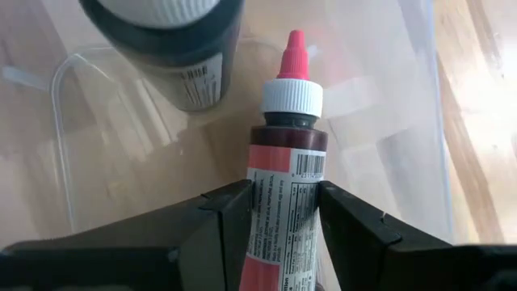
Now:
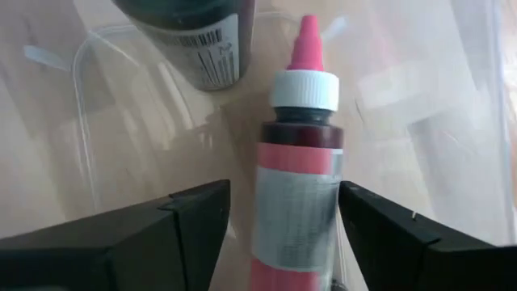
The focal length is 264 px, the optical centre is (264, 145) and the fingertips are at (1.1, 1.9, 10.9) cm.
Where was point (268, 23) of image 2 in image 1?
[247, 47]
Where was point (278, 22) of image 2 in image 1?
[256, 47]
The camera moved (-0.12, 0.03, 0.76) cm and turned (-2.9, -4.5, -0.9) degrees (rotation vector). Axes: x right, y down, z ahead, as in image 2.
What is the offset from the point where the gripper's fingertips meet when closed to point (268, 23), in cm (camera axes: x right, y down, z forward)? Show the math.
Same point in image 1: (247, 47)
Lens distortion: small
Without the rotation = (247, 47) rotated by (2.9, 4.5, 0.9) degrees = (269, 32)
Parallax in y = 32 - 23 = 9 px, too small to triangulate
Depth by eye ~ 12.6 cm
Right of the camera = (x - centre x) * depth / focal length = (268 - 264) * 12.6 / 264 = 0.2 cm
Down from the camera = (y - centre y) * depth / focal length = (23 - 145) * 12.6 / 264 = -5.8 cm
Offset = (right, down, depth) - fingertips = (0.2, -5.8, 12.6) - (1.1, 1.9, 10.9) = (-0.9, -7.7, 1.7) cm
Between the fingers? no
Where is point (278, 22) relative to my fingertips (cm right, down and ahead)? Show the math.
Same point in image 1: (256, 47)
Lens distortion: small
Without the rotation = (256, 47) rotated by (2.9, 4.5, 0.9) degrees = (278, 31)
Parallax in y = 31 - 22 = 9 px, too small to triangulate
Depth by eye ~ 12.6 cm
Right of the camera = (x - centre x) * depth / focal length = (278 - 264) * 12.6 / 264 = 0.7 cm
Down from the camera = (y - centre y) * depth / focal length = (22 - 145) * 12.6 / 264 = -5.9 cm
Offset = (right, down, depth) - fingertips = (0.7, -5.9, 12.6) - (1.1, 1.9, 10.9) = (-0.4, -7.8, 1.7) cm
Between the fingers? no
